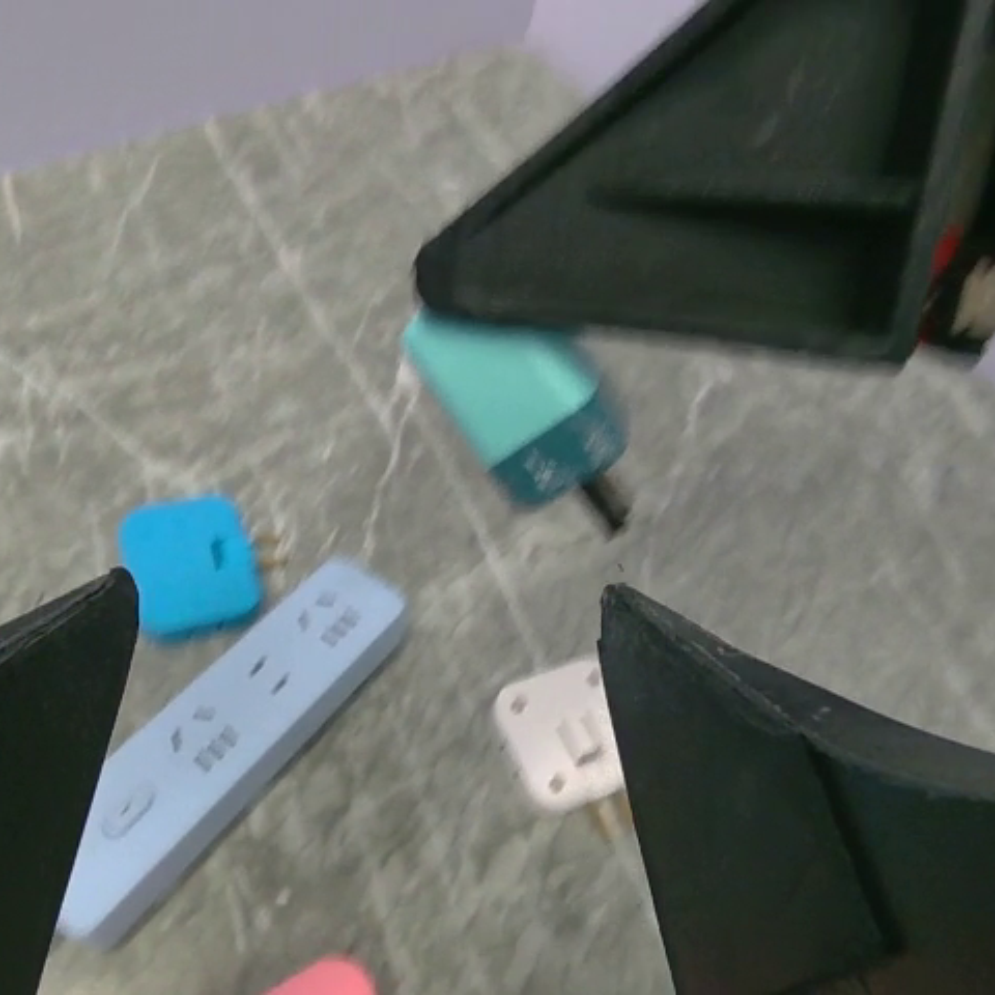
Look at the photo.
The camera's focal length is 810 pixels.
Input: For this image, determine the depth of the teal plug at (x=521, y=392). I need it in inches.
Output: About 5.9 in.
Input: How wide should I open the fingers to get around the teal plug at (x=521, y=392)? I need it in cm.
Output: About 2.7 cm.
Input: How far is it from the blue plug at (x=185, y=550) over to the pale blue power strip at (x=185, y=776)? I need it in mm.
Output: About 107 mm.
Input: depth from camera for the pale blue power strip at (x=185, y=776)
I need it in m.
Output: About 0.294 m.
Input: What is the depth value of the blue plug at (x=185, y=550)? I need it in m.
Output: About 0.365 m.
